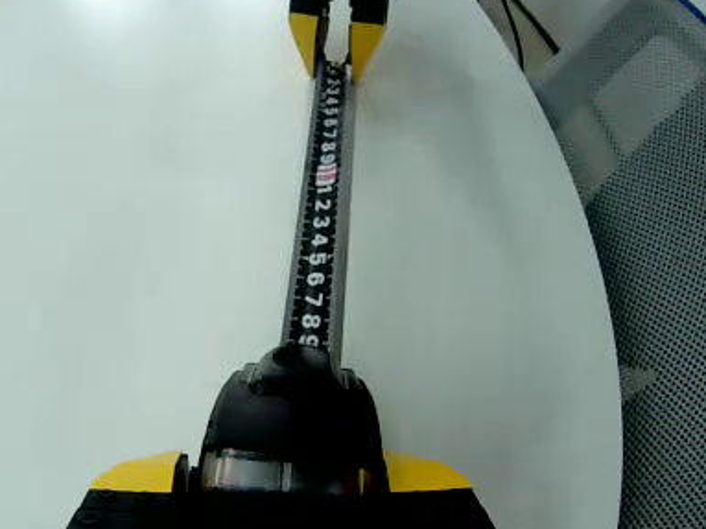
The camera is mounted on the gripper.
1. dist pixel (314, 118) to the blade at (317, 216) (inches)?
It comes to 2.8 in.
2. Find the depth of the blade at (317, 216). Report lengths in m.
Approximately 0.191 m.
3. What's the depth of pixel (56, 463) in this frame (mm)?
I'd say 121 mm.
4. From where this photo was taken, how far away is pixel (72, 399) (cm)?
About 13.7 cm from the camera.
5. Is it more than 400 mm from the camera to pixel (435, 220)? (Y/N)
N
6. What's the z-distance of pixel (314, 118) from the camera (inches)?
Its depth is about 8.8 in.
